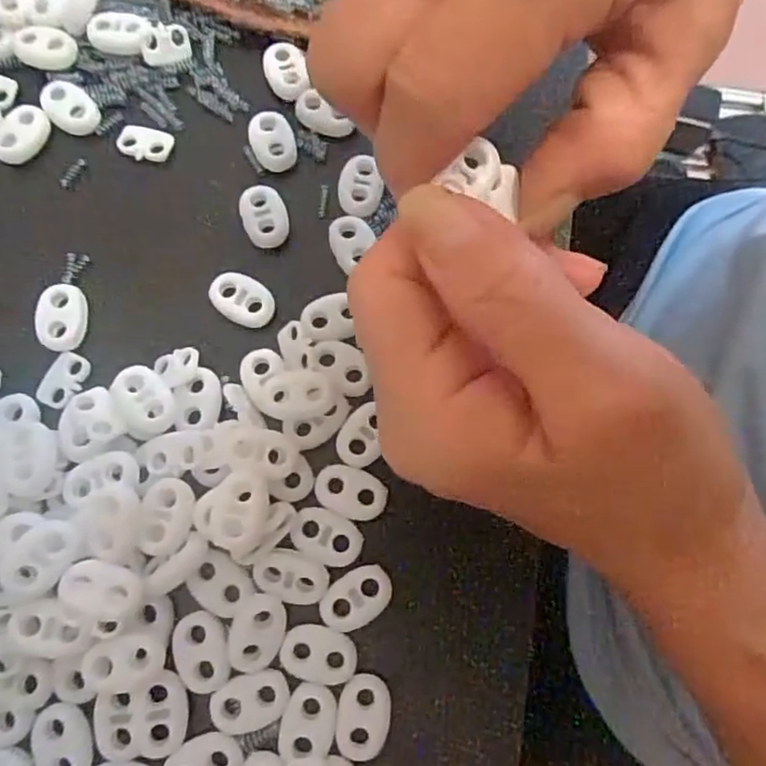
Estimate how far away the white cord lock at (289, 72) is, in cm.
23.3
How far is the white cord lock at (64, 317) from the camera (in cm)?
20.8
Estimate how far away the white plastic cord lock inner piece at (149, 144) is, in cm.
22.6
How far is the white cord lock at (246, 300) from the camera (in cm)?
20.8
